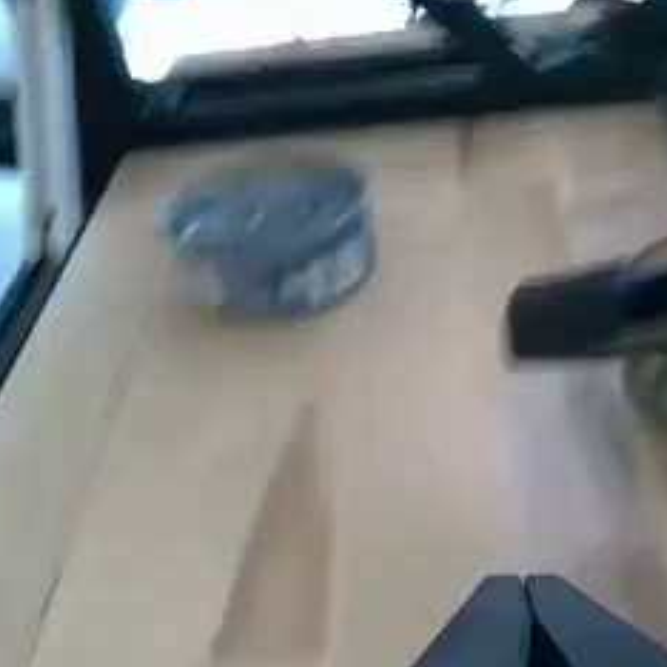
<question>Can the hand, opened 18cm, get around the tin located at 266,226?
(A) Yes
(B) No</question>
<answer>(A)</answer>
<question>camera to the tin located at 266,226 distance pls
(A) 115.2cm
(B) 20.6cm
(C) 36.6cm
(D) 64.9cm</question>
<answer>(C)</answer>
